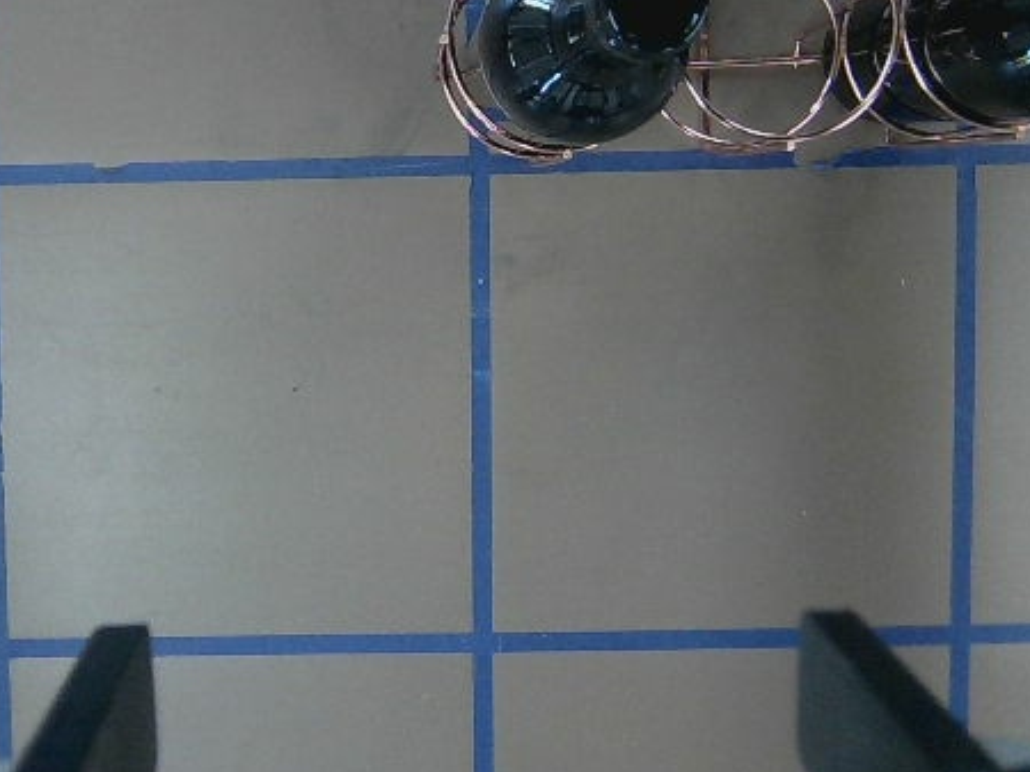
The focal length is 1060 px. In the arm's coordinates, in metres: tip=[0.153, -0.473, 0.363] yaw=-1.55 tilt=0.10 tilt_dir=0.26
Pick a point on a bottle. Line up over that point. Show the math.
Bottle: at (591, 24)
Going straight down, the gripper lands at: (436, 374)
Gap right in the image ≈ 0.038 m
Gap up in the image ≈ 0.119 m
Image right, in the arm's axes = (cos(yaw), sin(yaw)) = (cos(-1.55), sin(-1.55)) = (0.021, -1.000)
Image up, in the arm's axes = (-sin(yaw), cos(yaw)) = (1.000, 0.021)
Move = gap right × image right + gap up × image up = 0.038 × (0.021, -1.000) + 0.119 × (1.000, 0.021) = (0.120, -0.036) m
Goal = tip + move = (0.153, -0.473) + (0.120, -0.036) = (0.273, -0.509) m
Distance to move = √(0.120² + (-0.036)²) = 0.125 m
Lined up already (within 0.02 m)? 0.125 ≥ 0.02, so no
